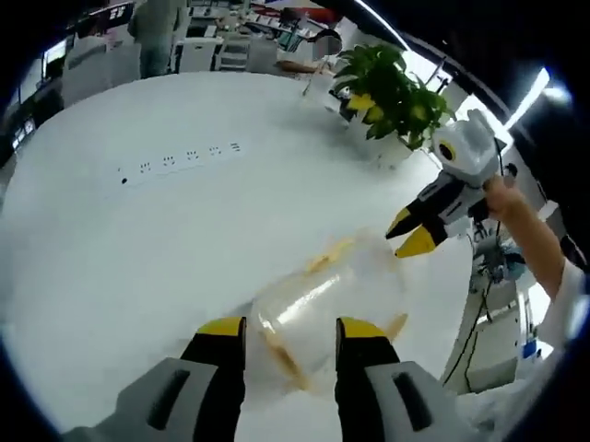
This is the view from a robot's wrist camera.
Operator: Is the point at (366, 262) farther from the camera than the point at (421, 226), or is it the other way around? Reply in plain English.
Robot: the point at (366, 262)
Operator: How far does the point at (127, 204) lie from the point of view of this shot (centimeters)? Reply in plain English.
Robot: It's roughly 19.8 centimeters from the lens.
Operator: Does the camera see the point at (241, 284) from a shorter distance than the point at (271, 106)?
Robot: yep
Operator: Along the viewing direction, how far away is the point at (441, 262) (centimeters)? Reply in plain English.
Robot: Roughly 38.8 centimeters from the viewpoint.
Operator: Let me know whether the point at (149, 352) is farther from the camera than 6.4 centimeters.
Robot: yep
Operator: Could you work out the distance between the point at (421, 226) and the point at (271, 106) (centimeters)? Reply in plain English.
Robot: Close to 50.6 centimeters.
